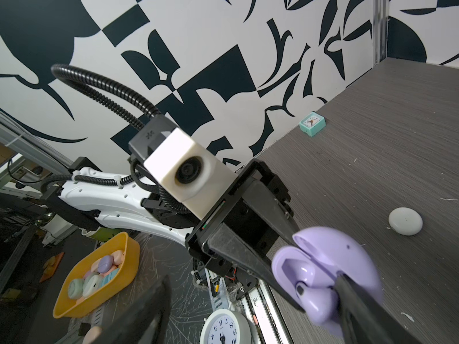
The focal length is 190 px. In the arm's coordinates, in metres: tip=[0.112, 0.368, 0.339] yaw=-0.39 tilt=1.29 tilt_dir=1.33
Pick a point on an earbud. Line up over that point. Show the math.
Earbud: pixel (319, 300)
Where the gripper would land: below the image
Offset right in the image ≈ 0.028 m
Offset up in the image ≈ -0.008 m (measured parallel to the ground, though from here the point appears above the landing spot)
Image right, in the arm's axes = (cos(yaw), sin(yaw)) = (cos(-0.39), sin(-0.39)) = (0.925, -0.380)
Image up, in the arm's axes = (-sin(yaw), cos(yaw)) = (0.380, 0.925)
Move = offset right × image right + offset up × image up = 0.028 × (0.925, -0.380) + (-0.008) × (0.380, 0.925) = (0.023, -0.018) m
Target = tip + move = (0.112, 0.368) + (0.023, -0.018) = (0.135, 0.350) m
Length of the move = √(0.023² + (-0.018)²) = 0.029 m
Lined up before the move (within 0.02 m)? 0.029 ≥ 0.02, so no
